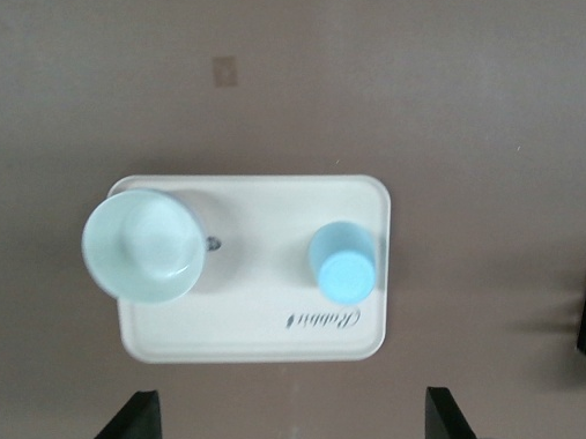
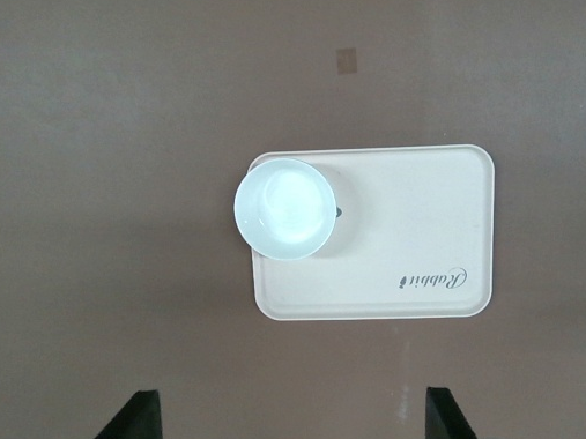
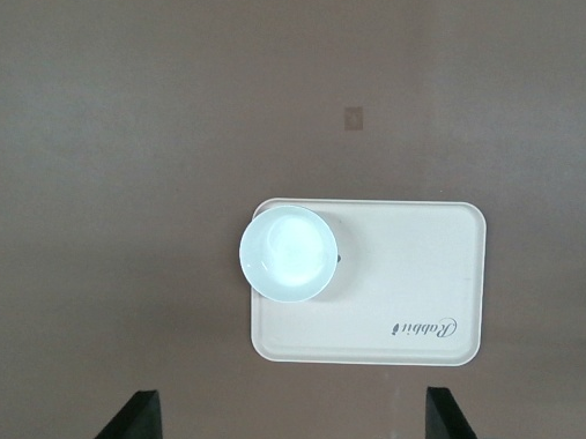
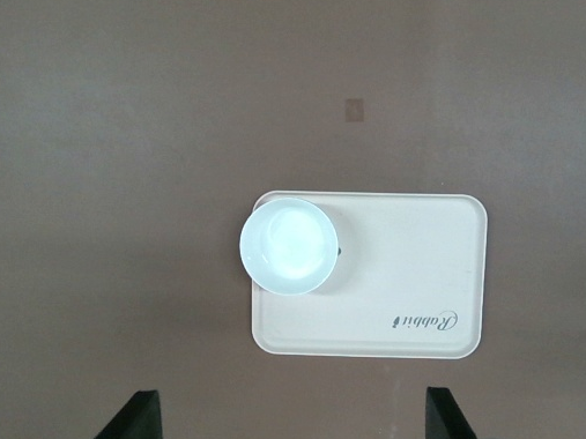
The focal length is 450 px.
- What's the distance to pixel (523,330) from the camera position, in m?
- 0.578 m.
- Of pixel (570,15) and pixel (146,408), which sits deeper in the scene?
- Pixel (570,15).
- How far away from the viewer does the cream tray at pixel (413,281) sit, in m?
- 0.586 m.
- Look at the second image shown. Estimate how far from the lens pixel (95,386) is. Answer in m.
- 0.652 m.
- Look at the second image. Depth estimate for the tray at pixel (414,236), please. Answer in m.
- 0.562 m.
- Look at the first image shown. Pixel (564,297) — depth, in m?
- 0.514 m.
